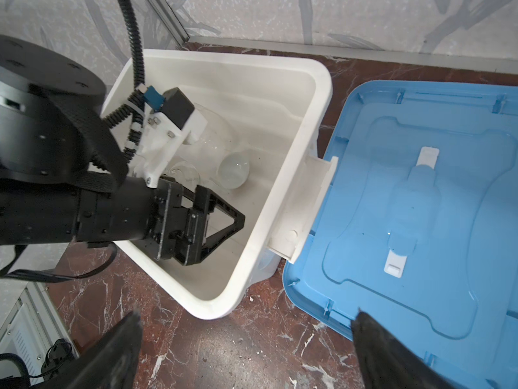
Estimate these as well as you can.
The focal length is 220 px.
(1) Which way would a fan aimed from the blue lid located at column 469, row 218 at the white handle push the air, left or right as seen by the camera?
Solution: left
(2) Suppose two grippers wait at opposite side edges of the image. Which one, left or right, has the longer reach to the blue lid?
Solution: left
